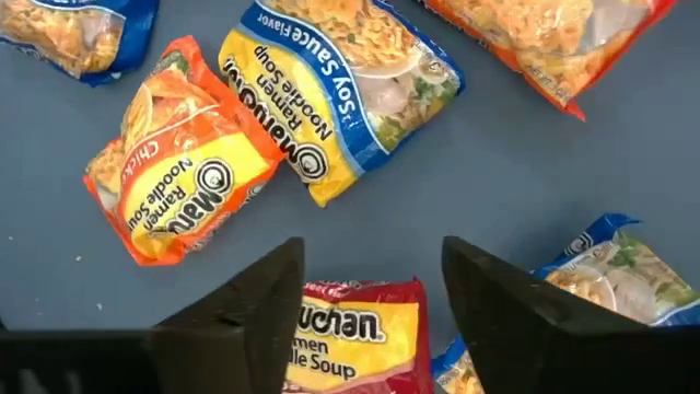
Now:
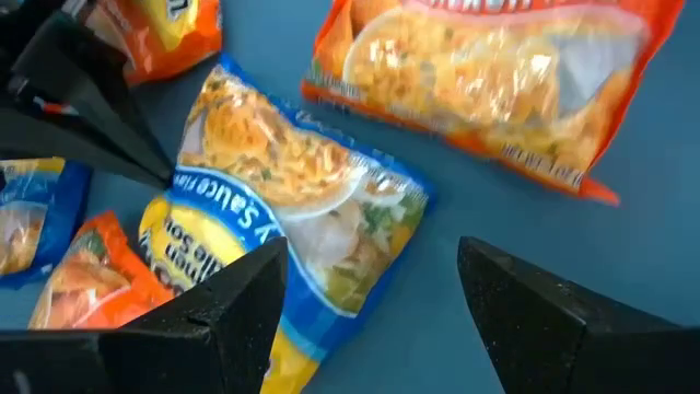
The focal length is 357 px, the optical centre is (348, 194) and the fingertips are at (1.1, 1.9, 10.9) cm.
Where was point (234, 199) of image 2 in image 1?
[321, 51]
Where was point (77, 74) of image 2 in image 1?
out of view
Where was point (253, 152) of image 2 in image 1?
[343, 17]
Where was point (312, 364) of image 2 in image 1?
[353, 177]
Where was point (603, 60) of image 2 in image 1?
[618, 21]
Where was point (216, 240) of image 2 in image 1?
[301, 79]
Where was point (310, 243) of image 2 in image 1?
[372, 97]
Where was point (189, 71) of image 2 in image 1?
out of view
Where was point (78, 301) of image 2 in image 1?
[177, 107]
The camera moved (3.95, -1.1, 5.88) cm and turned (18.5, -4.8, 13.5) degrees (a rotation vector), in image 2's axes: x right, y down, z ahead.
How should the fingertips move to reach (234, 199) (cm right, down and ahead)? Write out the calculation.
Same point in image 1: (321, 51)
Lens distortion: small
Corrected for the turn = (321, 51) rotated by (-18.5, 4.8, -13.5) degrees = (335, 179)
Parallax in x = 335 - 234 = 101 px
Pixels from centre = 335 - 348 = -13 px
Depth = (focal length × move right - pixels from centre × move ahead) / parallax = (357 × 3.95 - (-13) × 5.88) / 101 = (1410.15 - (-76.44)) / 101 = 1486.59 / 101 = 14.7 cm
Right of the camera = (x - centre x) × depth / focal length = (234 - 348) × 14.7 / 357 = -4.7 cm
Down from the camera = (y - centre y) × depth / focal length = (199 - 194) × 14.7 / 357 = 0.2 cm
Offset = (right, down, depth) - fingertips = (-4.7, 0.2, 14.7) - (1.1, 1.9, 10.9) = (-5.8, -1.7, 3.8) cm
Between the fingers? no
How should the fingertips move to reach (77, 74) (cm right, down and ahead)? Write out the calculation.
Same point in image 1: out of view, so can't triangulate
Depth by eye ≈ 15.9 cm
Right of the camera ≈ -12.3 cm
Down from the camera ≈ -5.4 cm
Offset = (right, down, depth) - fingertips = (-12.3, -5.4, 15.9) - (1.1, 1.9, 10.9) = (-13.4, -7.3, 5.0) cm
Between the fingers? no
